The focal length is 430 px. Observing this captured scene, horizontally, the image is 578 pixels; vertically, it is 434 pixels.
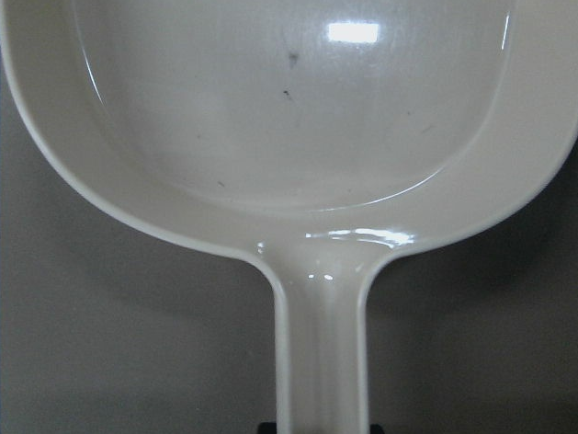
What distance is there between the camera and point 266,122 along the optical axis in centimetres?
20.1

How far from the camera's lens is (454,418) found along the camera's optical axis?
21.6 centimetres

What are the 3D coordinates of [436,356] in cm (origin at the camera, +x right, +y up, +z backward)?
(7.4, -7.0, -21.5)

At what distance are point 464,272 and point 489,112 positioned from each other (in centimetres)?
7.8

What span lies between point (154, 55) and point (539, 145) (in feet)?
0.568

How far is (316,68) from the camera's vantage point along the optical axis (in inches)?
7.89

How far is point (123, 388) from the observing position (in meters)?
0.217

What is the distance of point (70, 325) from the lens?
215 mm

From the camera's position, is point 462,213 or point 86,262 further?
point 86,262

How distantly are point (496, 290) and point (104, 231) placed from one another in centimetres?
19.8

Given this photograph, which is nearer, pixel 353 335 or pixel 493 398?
pixel 353 335

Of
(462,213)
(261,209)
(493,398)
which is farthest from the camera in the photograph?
(493,398)

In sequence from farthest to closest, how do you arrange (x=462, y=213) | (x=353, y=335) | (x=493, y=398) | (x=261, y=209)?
(x=493, y=398)
(x=261, y=209)
(x=462, y=213)
(x=353, y=335)

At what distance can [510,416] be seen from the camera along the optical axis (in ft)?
0.709

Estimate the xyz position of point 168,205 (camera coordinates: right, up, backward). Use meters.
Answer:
(-0.050, 0.005, -0.180)

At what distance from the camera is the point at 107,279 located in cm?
21.4

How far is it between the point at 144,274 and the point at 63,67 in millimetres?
101

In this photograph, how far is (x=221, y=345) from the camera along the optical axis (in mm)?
215

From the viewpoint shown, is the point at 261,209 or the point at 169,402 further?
the point at 169,402

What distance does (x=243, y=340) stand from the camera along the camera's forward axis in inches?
8.47

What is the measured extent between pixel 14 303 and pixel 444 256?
0.714 ft

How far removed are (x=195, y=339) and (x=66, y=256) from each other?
77 millimetres

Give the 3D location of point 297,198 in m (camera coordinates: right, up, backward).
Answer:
(0.004, 0.009, -0.199)
